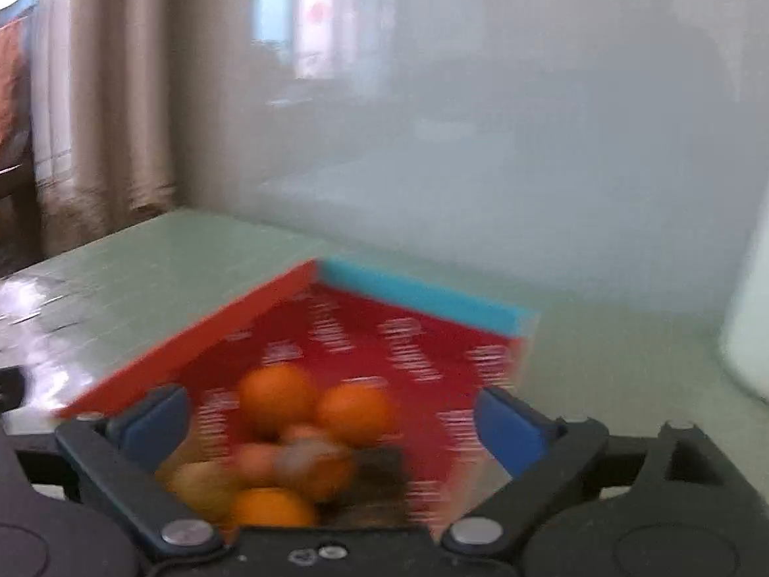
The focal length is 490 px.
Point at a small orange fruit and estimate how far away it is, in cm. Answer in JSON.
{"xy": [357, 415], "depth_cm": 25.1}
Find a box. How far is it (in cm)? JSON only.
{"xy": [427, 344], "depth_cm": 35.5}
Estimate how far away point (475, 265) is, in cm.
53.1
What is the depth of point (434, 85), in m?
0.49
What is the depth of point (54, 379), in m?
0.31
